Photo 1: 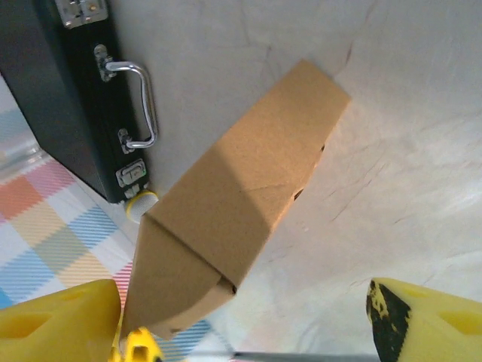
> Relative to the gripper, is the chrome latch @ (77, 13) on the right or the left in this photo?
left
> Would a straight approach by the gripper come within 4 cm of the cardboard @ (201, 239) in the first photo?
yes
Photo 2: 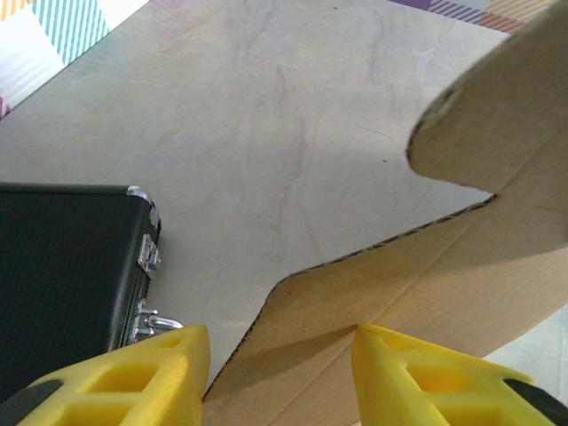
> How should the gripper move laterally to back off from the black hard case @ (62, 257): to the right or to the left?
right
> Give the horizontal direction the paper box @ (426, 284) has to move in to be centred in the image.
left
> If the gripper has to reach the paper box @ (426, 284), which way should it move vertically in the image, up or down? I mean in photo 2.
up
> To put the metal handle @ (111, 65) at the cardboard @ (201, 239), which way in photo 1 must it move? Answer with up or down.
down
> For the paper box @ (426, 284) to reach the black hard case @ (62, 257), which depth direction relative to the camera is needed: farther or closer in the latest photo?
farther
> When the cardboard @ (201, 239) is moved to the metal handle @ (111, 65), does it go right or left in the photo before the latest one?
left
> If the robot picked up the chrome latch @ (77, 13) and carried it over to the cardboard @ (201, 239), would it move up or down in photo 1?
down
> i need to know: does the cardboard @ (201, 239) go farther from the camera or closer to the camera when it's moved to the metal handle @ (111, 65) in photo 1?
farther
